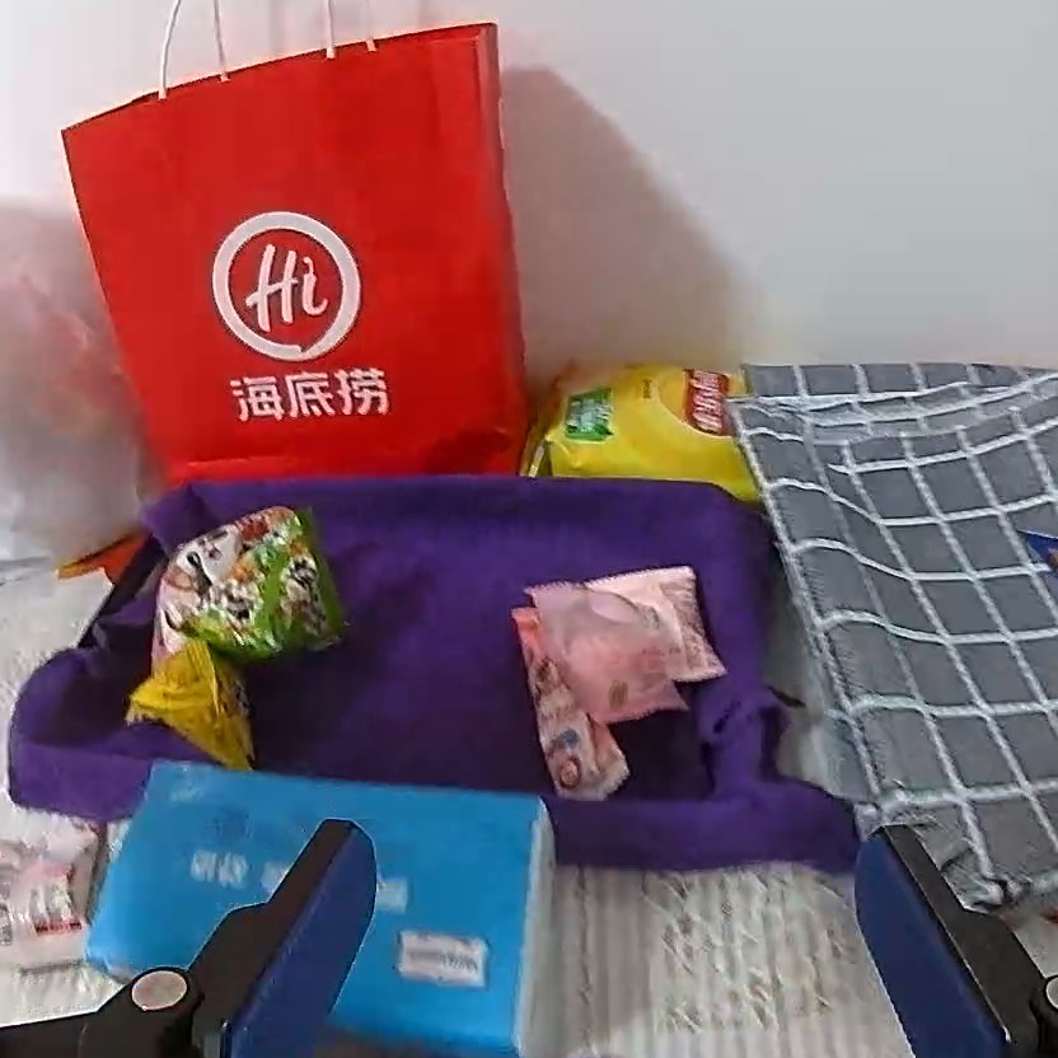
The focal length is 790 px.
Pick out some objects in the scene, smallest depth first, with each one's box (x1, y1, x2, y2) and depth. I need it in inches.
1. yellow snack packet: [127, 638, 253, 771]; 11.5 in
2. pink snack packet: [511, 607, 629, 800]; 11.8 in
3. pink snack packet: [530, 584, 685, 724]; 12.5 in
4. green snack bag: [182, 507, 343, 664]; 12.6 in
5. purple towel: [9, 477, 856, 871]; 14.1 in
6. pink snack packet: [586, 566, 726, 683]; 14.9 in
7. yellow snack bag: [524, 365, 758, 502]; 17.5 in

